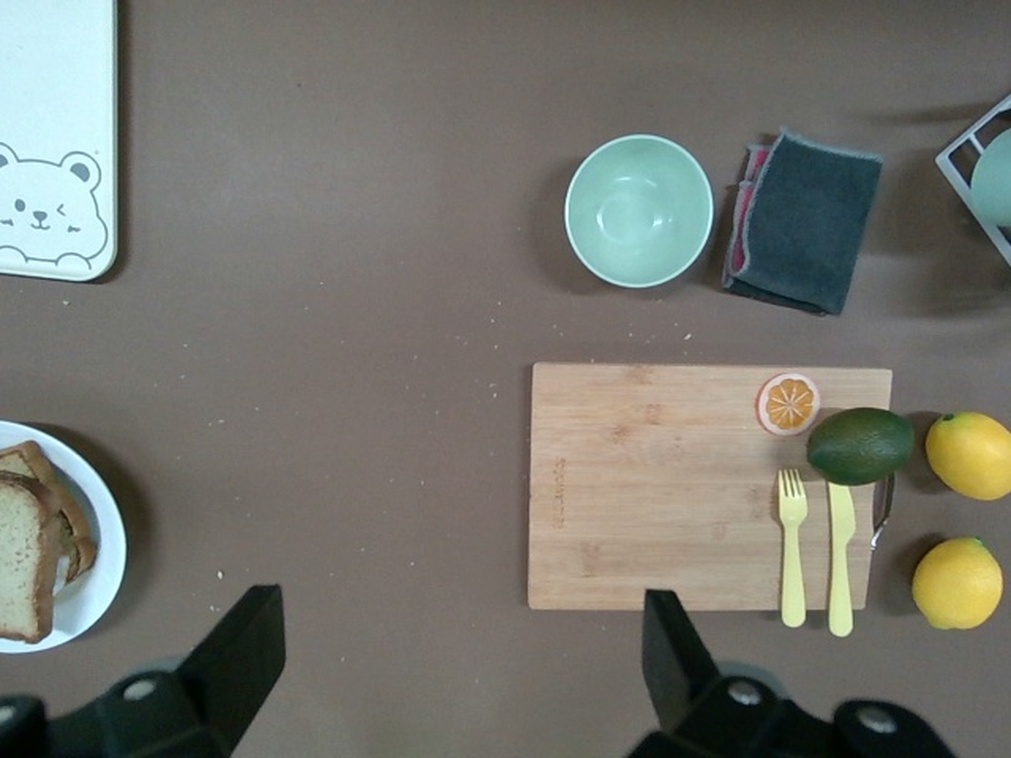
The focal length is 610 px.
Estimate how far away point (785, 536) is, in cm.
57.1
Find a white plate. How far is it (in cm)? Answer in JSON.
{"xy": [86, 599], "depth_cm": 56.8}
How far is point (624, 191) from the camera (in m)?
0.52
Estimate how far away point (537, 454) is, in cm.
56.1
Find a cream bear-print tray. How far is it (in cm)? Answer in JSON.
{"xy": [57, 43], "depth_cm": 51.8}
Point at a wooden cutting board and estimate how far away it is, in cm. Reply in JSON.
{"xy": [654, 461], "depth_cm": 56.2}
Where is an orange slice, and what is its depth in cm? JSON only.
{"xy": [787, 398], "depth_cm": 55.0}
